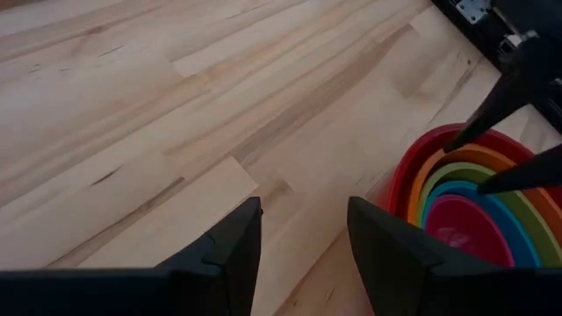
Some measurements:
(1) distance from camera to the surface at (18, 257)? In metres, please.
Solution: 0.204 metres.
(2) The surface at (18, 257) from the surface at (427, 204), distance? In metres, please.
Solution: 0.323 metres.
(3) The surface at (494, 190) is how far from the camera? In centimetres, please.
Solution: 21.2 centimetres.
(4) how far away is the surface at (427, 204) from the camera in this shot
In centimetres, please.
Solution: 24.9 centimetres.
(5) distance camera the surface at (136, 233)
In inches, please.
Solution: 9.3 inches.
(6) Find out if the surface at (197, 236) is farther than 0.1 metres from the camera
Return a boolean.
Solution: True
